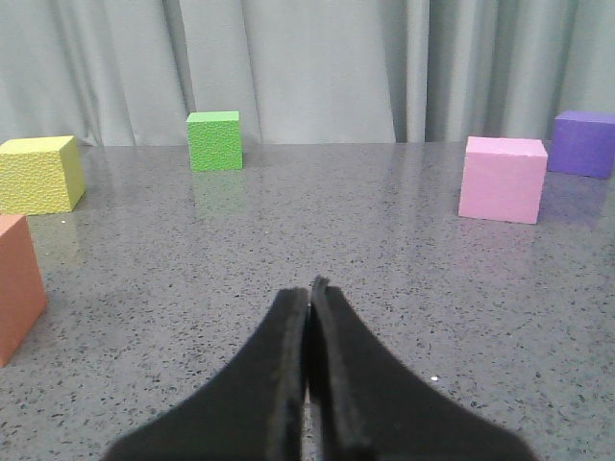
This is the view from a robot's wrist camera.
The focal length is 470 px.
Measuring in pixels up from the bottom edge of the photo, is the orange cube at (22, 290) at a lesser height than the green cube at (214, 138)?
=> Yes.
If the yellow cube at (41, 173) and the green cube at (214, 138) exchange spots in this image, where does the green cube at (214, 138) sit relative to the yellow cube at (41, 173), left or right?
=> Left.
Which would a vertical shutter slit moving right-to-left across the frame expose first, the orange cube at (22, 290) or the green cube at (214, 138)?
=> The green cube.
